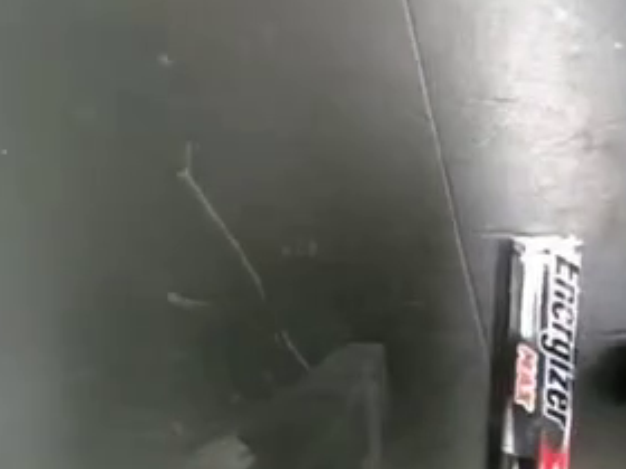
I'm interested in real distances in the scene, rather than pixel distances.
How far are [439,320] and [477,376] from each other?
10 mm

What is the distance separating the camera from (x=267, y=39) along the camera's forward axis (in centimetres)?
10.3

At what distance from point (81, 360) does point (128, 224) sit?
2.1cm

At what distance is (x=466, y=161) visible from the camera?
0.332 feet

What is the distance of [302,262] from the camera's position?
0.10 m

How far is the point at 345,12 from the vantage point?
10.2 cm

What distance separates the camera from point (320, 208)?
104 millimetres

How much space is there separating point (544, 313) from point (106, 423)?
6.5 centimetres

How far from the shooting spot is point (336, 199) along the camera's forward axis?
104 mm

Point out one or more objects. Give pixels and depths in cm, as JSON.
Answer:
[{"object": "silver battery", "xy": [539, 412], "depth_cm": 9.8}]

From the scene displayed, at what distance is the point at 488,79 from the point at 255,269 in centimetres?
4.2

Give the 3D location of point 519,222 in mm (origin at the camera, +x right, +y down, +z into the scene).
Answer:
(30, -2, 101)

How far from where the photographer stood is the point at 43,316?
0.357 ft

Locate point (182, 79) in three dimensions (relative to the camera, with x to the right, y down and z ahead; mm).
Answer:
(-17, -21, 105)

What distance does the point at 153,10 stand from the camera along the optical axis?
0.10m
